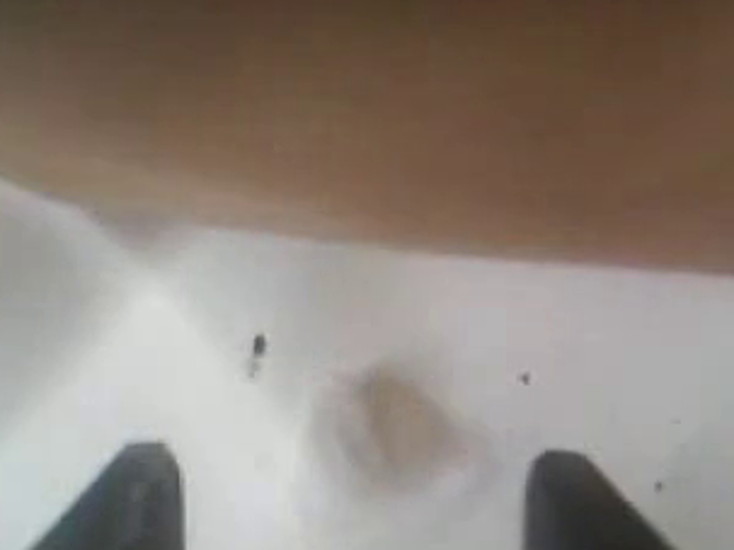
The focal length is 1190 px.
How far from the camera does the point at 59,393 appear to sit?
0.501ft

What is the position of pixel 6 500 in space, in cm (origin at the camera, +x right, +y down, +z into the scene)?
(-4.6, 2.8, 15.3)

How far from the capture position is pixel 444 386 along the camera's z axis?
0.15m

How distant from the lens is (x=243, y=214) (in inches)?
5.73

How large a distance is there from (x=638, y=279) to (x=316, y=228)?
41mm

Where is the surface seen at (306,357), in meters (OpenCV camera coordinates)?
(-0.008, 0.010, 0.152)

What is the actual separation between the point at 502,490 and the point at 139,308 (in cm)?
5.2

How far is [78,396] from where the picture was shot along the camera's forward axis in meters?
0.15

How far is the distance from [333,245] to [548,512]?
5.7 cm

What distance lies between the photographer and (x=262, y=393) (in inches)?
6.00

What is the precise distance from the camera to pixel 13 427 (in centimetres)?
15.3

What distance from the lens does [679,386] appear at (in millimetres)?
152

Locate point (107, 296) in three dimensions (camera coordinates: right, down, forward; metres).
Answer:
(-0.033, 0.003, 0.153)

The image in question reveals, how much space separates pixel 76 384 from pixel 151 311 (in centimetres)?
1.3

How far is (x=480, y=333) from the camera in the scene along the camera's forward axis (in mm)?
152

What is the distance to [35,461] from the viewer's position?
15.3cm
